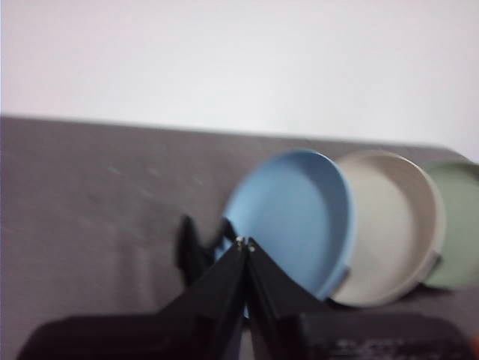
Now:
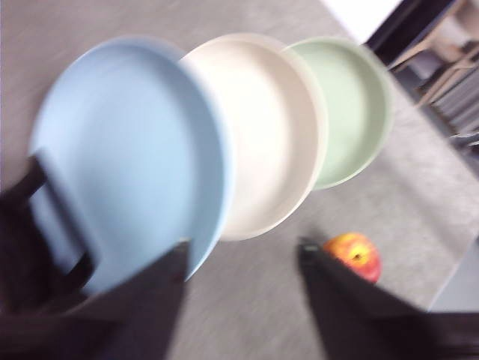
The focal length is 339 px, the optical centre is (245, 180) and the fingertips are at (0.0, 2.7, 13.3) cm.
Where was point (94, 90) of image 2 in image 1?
[266, 183]
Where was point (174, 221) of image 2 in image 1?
[309, 266]
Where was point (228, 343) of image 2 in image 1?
out of view
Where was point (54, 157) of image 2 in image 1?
[237, 223]
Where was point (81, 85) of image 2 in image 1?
[258, 180]
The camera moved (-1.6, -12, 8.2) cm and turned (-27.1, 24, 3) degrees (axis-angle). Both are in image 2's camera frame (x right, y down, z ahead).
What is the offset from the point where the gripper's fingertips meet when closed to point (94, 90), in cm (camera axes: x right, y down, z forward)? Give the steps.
Match in image 1: (266, 183)
Lens distortion: small
Without the rotation = (266, 183) rotated by (27.1, -24, -3) degrees = (104, 4)
Parallax in y = 4 − 90 = -86 px
Pixels from centre = 4 − 180 = -176 px
Depth = (focal length × move down − pixels from centre × move ahead) / parallax = (339 × (-12) − (-176) × 8.2) / (-86) = (-4068 − (-1443.2)) / (-86) = -2624.8 / (-86) = 30.5 cm
Right of the camera = (x − centre x) × depth / focal length = (94 − 245) × 30.5 / 339 = -13.6 cm
Down from the camera = (y − centre y) × depth / focal length = (90 − 180) × 30.5 / 339 = -8.1 cm
From the fingertips = (right, down, depth) − fingertips = (-13.6, -8.1, 30.5) − (0.0, 2.7, 13.3) = (-13.6, -10.8, 17.2) cm
Is that point where the fingertips would close? no
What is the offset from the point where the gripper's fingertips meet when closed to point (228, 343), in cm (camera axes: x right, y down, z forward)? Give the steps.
Match in image 1: out of view, so can't triangulate
Depth ≈ 33.9 cm
Right of the camera ≈ -1.6 cm
Down from the camera ≈ 16.1 cm
From the fingertips = (right, down, depth) − fingertips = (-1.6, 16.1, 33.9) − (0.0, 2.7, 13.3) = (-1.6, 13.4, 20.6) cm
Is that point where the fingertips would close? no
